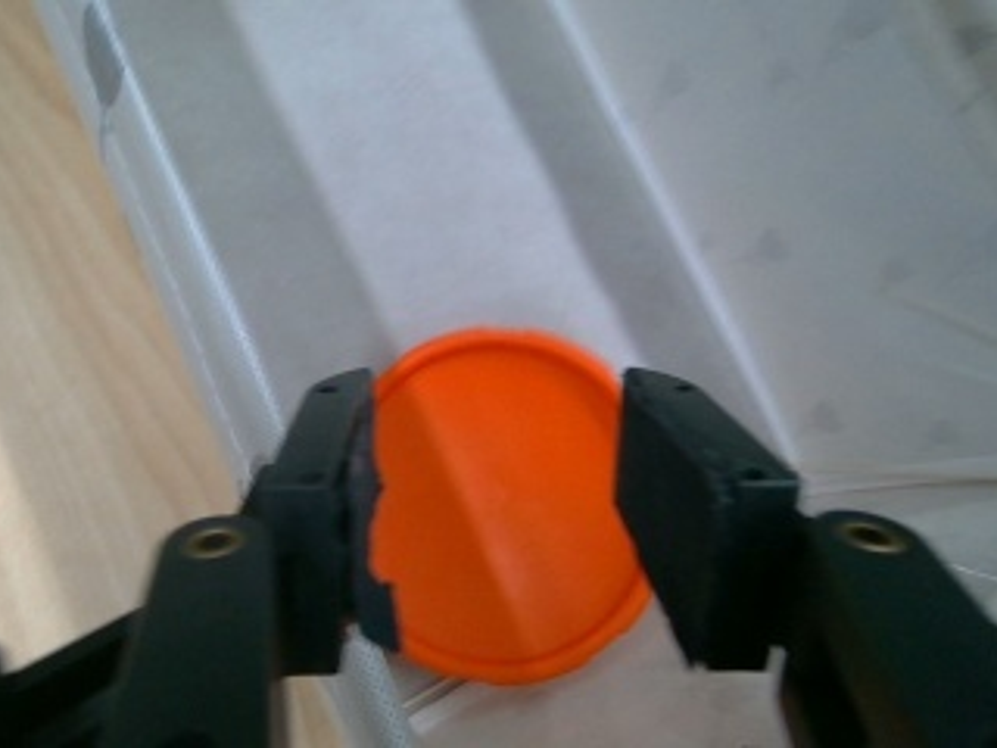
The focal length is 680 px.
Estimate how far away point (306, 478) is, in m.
0.07
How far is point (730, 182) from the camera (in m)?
0.35
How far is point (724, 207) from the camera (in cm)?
36.0
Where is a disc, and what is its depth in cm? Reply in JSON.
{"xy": [490, 388], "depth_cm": 30.5}
